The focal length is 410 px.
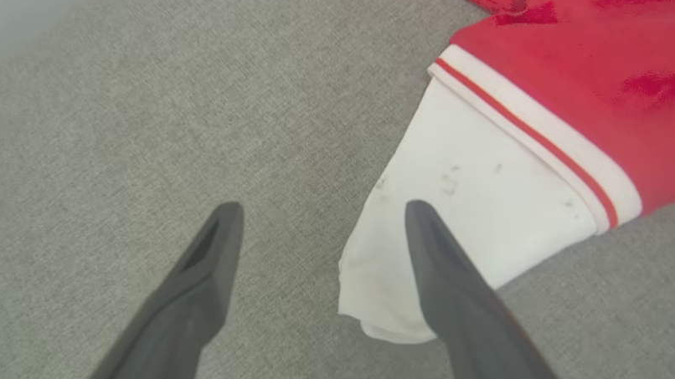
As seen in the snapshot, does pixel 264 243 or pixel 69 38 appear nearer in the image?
pixel 264 243

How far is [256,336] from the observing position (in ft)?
0.612

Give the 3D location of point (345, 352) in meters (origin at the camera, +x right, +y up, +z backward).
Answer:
(0.003, -0.072, -0.182)

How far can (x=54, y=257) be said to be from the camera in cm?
20.7

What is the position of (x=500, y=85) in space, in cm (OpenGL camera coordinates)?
(7.2, 4.6, -18.2)

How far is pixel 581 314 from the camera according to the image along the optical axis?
17.9 cm

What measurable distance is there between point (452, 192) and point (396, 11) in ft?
0.358

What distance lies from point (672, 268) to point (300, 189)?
175 mm

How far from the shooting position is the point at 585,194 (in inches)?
6.29

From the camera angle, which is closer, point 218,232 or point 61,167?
point 218,232

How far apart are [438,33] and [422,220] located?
0.510ft

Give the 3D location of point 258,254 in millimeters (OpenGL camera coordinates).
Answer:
(-38, -31, -196)

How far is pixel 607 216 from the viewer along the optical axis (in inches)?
6.27

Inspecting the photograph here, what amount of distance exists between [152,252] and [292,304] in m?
0.075

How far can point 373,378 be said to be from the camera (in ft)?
0.587

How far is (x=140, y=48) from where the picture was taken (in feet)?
0.788

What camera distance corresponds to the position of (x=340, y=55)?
22.0 cm

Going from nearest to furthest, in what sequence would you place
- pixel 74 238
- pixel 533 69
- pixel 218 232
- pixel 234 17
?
1. pixel 218 232
2. pixel 533 69
3. pixel 74 238
4. pixel 234 17

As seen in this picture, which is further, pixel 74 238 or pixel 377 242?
pixel 74 238

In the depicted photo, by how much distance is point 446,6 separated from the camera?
0.729 ft

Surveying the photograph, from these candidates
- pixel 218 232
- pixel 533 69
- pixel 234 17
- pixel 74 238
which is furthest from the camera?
pixel 234 17

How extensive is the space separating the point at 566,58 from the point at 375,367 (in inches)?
6.28

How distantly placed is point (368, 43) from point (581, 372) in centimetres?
18.7
